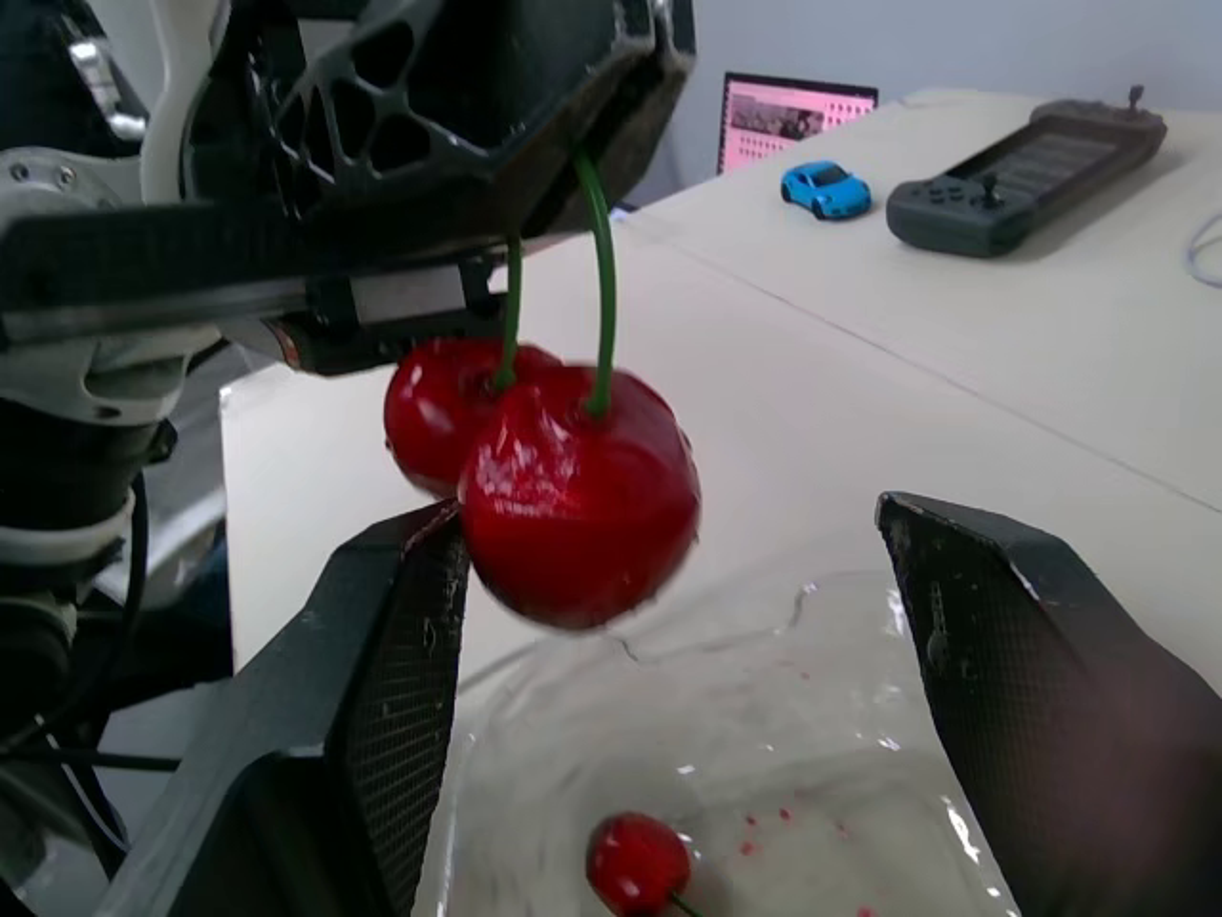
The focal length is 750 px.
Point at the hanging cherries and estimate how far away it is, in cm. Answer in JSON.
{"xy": [573, 480], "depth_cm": 8.4}
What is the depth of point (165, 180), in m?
0.119
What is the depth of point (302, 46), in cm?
10.4
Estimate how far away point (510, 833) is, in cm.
26.0
